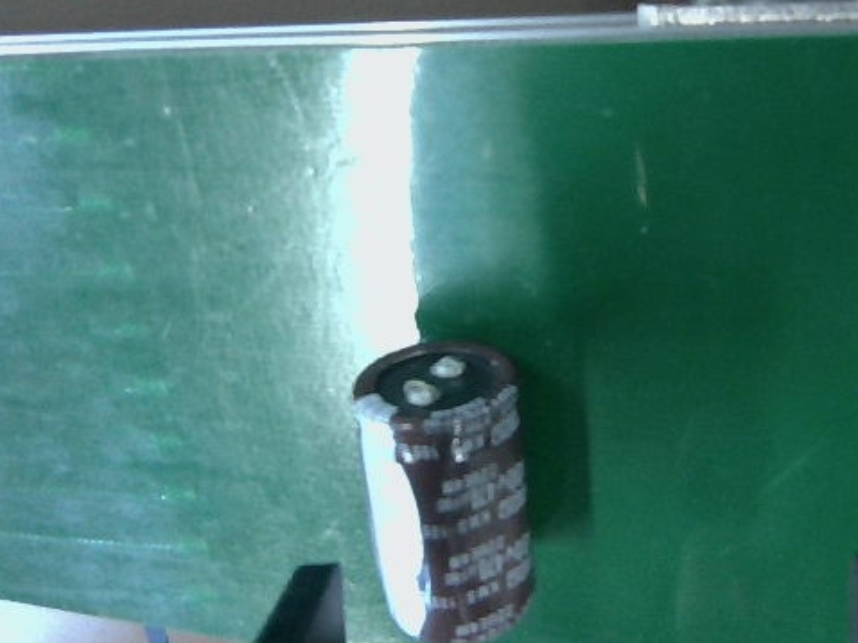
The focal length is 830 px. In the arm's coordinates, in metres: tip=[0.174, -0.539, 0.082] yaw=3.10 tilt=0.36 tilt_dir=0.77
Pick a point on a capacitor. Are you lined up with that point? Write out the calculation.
Capacitor: pixel (442, 449)
Where the gripper would land: (602, 534)
Offset right in the image ≈ -0.023 m
Offset up in the image ≈ 0.032 m
Image right, in the arm's axes = (cos(yaw), sin(yaw)) = (cos(3.10), sin(3.10)) = (-0.999, 0.042)
Image up, in the arm's axes = (-sin(yaw), cos(yaw)) = (-0.042, -0.999)
Move = offset right × image right + offset up × image up = -0.023 × (-0.999, 0.042) + 0.032 × (-0.042, -0.999) = (0.022, -0.033) m
New position = tip + move = (0.174, -0.539) + (0.022, -0.033) = (0.196, -0.572) m
Distance to move = √(0.022² + (-0.033)²) = 0.040 m
Lined up (within 0.02 m)? 0.040 ≥ 0.02, so no
